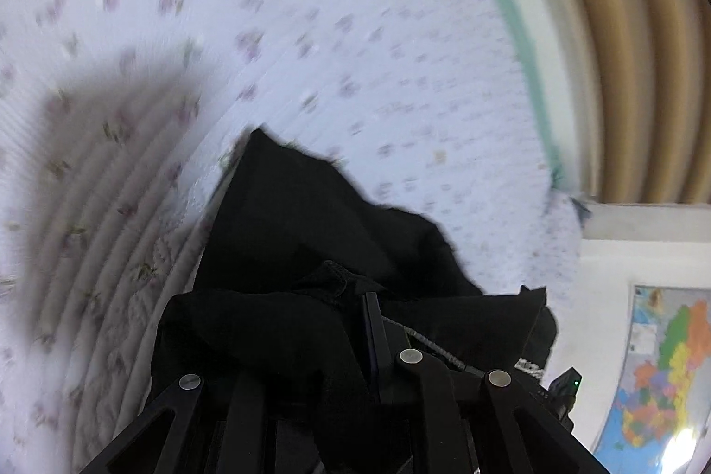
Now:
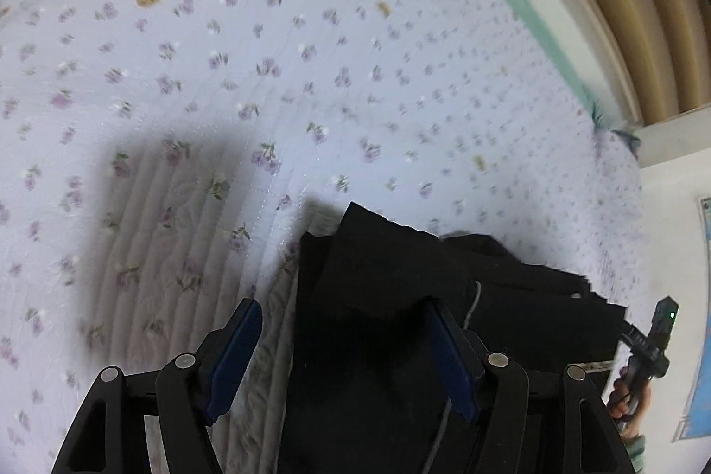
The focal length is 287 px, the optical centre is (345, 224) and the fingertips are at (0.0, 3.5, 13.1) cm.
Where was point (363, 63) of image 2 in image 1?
[366, 21]
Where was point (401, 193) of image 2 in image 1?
[361, 143]
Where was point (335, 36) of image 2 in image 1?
out of view
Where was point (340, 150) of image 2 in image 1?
[318, 80]
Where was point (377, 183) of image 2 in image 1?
[342, 124]
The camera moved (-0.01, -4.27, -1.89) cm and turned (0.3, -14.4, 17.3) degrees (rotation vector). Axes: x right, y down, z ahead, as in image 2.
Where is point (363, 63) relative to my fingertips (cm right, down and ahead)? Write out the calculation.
Match in image 1: (366, 21)
Lens distortion: too large to triangulate
Depth by eye: about 21.8 cm
Right of the camera: about 1.5 cm
Down from the camera: about -13.9 cm
From the fingertips = (right, down, depth) - fingertips = (1.5, -13.9, 21.8) - (0.0, 3.5, 13.1) = (1.5, -17.4, 8.7) cm
Between the fingers? no
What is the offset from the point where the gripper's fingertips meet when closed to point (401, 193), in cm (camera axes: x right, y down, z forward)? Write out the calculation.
Match in image 1: (361, 143)
Lens distortion: small
Corrected for the turn = (361, 143) rotated by (-0.3, 14.4, -17.3) degrees = (409, 130)
Parallax in y = 130 - 193 = -63 px
Pixels from centre = 130 - 224 = -94 px
Depth = (focal length * move down - pixels from centre * move ahead) / parallax = (287 * (-4.27) - (-94) * (-1.89)) / (-63) = (-1225.49 - 177.66) / (-63) = -1403.15 / (-63) = 22.3 cm
Right of the camera: about 4.5 cm
Down from the camera: about -2.5 cm
From the fingertips = (right, down, depth) - fingertips = (4.5, -2.5, 22.3) - (0.0, 3.5, 13.1) = (4.5, -6.0, 9.2) cm
Between the fingers? no
